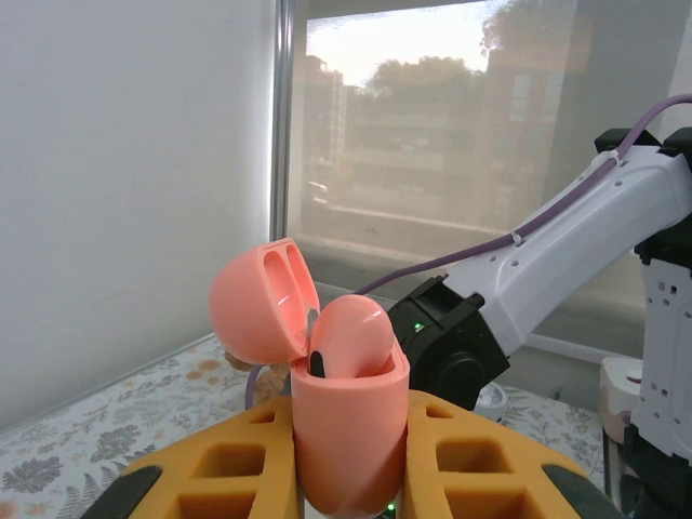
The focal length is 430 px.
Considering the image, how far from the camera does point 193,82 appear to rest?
785 millimetres

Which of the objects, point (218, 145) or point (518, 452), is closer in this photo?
point (518, 452)

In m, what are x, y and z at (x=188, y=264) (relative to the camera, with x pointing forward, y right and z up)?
(0.867, -0.311, -0.010)

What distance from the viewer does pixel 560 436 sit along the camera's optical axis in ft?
2.095

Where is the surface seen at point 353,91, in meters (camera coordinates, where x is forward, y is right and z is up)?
(0.914, 0.025, 0.362)

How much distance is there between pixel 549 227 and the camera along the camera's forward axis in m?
0.303

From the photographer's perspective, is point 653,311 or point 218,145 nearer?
point 653,311

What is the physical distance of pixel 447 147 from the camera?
0.854 metres

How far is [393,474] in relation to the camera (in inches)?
2.88

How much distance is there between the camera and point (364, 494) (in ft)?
0.233

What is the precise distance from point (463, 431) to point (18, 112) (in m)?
0.709

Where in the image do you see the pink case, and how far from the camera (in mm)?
(348, 438), 68 mm

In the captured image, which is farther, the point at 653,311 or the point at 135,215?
the point at 135,215

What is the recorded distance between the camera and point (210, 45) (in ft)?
2.626

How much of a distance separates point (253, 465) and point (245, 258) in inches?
1.38

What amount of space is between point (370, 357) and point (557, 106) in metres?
0.823

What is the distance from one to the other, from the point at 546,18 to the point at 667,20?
173mm

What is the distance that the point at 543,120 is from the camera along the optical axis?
762mm
